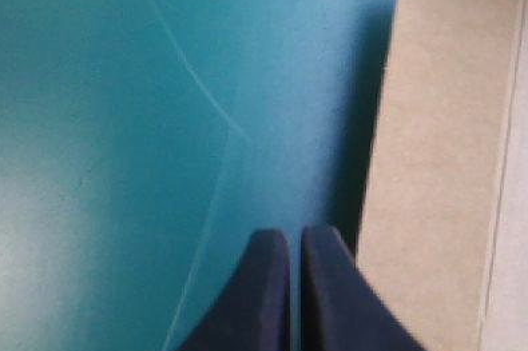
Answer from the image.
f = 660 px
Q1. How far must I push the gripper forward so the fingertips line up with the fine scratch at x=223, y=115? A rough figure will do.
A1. 20 centimetres.

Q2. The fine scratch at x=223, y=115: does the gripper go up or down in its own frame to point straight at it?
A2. Down.

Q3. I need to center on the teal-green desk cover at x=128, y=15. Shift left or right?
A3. Left.

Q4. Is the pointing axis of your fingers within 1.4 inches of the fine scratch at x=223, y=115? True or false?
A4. False.

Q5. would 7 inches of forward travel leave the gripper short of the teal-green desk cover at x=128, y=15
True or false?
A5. True.

